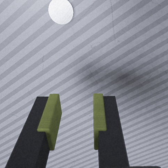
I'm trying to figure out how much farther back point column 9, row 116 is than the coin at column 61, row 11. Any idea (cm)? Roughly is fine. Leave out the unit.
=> 7
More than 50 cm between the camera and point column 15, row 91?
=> Nope.
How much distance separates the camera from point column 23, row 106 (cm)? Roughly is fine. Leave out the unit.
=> 20
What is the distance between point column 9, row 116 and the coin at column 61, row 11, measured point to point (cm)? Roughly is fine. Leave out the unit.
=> 15
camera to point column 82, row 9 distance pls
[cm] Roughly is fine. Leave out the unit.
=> 13
